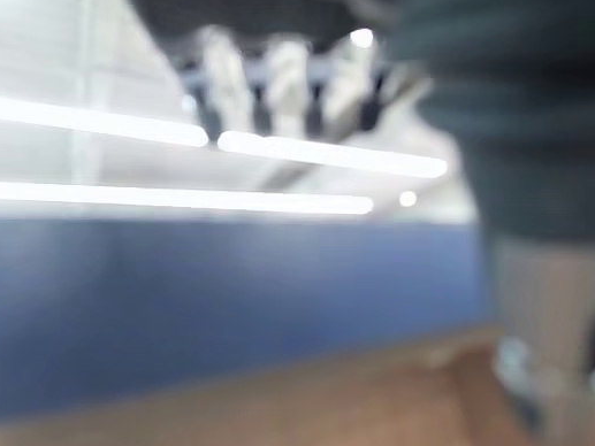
lens-to-point at 195,322 distance (inches)	4.8
depth to the point at 371,24 (inches)	3.7
camera range to the point at 233,348 (inches)	4.9
more remote of the point at 559,194 and the point at 564,402	point at 564,402
true distance the point at 5,22 to the point at 233,348 (inches)	80.5
the point at 5,22 camera depth (inches)	61.3
